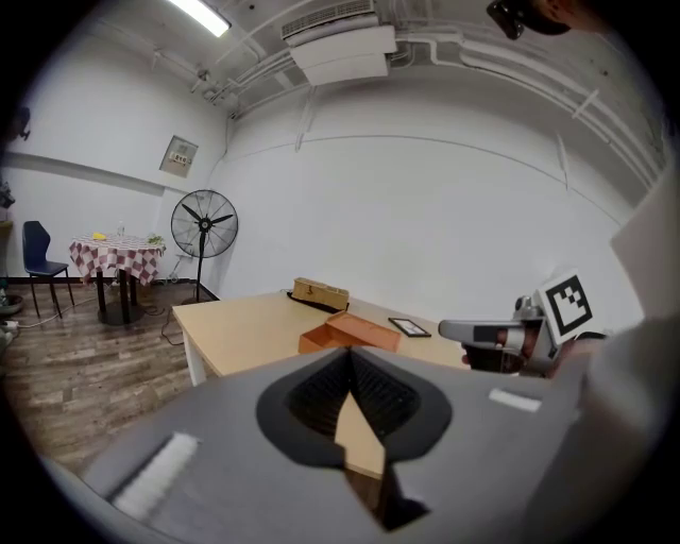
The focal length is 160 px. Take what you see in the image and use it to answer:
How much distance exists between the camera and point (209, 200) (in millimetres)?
1470

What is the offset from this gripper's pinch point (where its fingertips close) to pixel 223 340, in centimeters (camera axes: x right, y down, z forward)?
(-32.8, 13.7, 24.3)

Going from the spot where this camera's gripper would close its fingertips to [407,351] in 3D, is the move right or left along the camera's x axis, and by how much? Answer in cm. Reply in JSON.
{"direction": "right", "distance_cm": 23.9}

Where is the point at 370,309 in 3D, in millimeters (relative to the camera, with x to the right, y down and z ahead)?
(175, 251, 985)

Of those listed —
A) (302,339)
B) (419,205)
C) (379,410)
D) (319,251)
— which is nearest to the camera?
(379,410)

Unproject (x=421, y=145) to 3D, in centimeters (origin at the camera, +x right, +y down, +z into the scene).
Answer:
(62.0, -98.7, 99.5)

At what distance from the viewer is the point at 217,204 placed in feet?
5.091

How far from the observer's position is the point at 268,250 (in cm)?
153.6

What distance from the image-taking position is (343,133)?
4.100 feet

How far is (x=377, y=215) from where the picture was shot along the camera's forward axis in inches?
44.43

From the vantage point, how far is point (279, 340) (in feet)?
1.454

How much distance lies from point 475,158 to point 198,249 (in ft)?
9.324

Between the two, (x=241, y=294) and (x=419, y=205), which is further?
(x=241, y=294)

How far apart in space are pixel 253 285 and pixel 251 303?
113.3 centimetres

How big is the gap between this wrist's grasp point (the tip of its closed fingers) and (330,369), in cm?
3.3

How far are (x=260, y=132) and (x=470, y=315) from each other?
10.281 feet

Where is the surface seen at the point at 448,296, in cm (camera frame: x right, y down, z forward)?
(70.5, 17.9, 94.1)

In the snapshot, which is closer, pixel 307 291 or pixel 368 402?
pixel 368 402

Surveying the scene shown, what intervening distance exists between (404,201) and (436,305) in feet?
2.492

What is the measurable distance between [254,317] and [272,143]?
2.122 metres

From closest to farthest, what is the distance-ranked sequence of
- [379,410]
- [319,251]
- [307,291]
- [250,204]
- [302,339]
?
[379,410]
[302,339]
[307,291]
[319,251]
[250,204]

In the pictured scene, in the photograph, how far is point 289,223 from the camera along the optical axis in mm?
1437

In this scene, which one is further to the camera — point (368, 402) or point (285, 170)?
point (285, 170)

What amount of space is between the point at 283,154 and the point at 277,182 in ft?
1.197

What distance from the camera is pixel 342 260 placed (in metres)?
1.228

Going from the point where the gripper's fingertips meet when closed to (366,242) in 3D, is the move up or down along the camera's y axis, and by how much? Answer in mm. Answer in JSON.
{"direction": "up", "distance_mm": 255}

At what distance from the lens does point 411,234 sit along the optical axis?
103.7 cm
